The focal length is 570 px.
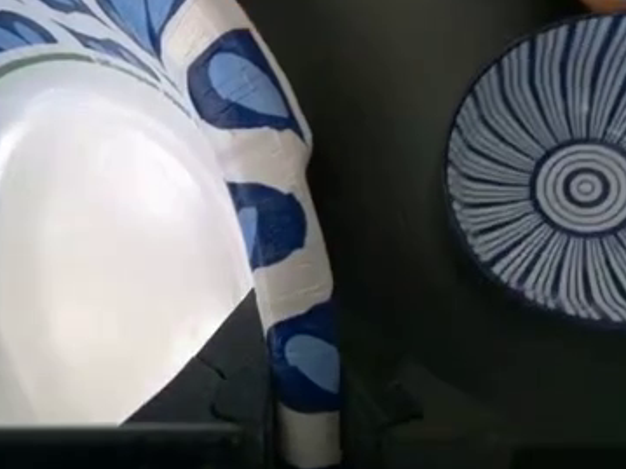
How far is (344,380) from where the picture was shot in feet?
0.239

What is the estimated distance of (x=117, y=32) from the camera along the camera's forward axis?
0.109m

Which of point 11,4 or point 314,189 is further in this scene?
point 314,189

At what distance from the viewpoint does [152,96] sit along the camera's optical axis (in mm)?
131

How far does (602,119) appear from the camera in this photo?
0.264 m

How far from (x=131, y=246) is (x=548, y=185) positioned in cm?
20.2

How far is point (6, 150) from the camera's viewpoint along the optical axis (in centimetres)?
15.3

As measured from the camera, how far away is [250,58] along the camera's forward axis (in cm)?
8.3

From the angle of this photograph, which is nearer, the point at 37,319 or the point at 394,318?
the point at 37,319

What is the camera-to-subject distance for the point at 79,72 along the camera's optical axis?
13.6 centimetres

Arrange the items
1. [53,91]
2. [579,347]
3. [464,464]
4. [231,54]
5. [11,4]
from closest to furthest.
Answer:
[464,464]
[231,54]
[11,4]
[53,91]
[579,347]

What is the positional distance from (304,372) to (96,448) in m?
0.045

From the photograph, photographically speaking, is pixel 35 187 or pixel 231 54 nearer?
pixel 231 54

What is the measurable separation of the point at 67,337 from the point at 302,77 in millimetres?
204

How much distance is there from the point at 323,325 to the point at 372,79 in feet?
0.804

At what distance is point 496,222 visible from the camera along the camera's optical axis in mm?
267

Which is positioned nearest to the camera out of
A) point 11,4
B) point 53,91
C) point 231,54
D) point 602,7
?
point 231,54

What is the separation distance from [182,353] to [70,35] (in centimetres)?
8.2

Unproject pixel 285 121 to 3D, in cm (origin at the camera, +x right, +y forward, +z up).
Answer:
(-0.4, 8.2, 1.7)

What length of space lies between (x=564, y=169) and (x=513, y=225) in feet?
0.113

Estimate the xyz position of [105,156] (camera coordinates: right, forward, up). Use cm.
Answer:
(-5.6, 14.4, 2.1)

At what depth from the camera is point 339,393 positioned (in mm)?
74

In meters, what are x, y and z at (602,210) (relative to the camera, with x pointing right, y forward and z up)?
(0.125, 0.267, 0.011)
